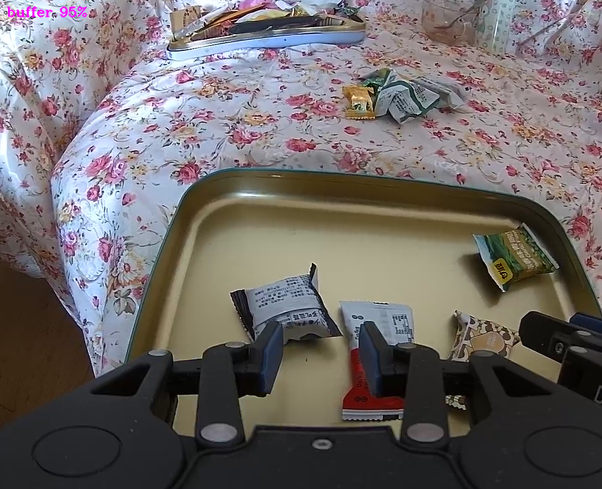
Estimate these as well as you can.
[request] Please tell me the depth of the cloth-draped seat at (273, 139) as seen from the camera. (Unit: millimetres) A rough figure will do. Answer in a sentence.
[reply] From the viewpoint of this photo, the cloth-draped seat at (273, 139) is 313 millimeters away.
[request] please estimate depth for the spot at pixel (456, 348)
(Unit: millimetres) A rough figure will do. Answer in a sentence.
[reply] From the lens, the spot at pixel (456, 348) is about 196 millimeters away.
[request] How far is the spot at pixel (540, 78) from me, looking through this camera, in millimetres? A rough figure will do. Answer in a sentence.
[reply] In camera coordinates, the spot at pixel (540, 78) has a depth of 446 millimeters.
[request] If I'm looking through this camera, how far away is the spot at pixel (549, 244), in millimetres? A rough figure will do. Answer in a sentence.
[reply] The spot at pixel (549, 244) lies at roughly 252 millimeters from the camera.
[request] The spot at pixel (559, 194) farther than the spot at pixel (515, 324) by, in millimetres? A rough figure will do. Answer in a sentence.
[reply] Compared with the spot at pixel (515, 324), the spot at pixel (559, 194) is farther from the lens by 48 millimeters.
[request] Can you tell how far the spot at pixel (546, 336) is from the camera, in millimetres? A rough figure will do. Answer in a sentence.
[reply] The range from the camera to the spot at pixel (546, 336) is 132 millimeters.
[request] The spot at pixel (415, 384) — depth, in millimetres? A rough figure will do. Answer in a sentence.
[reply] The camera is separated from the spot at pixel (415, 384) by 76 millimeters.
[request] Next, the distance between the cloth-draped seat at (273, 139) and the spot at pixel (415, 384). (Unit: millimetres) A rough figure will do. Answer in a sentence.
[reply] Between the cloth-draped seat at (273, 139) and the spot at pixel (415, 384), the distance is 276 millimeters.
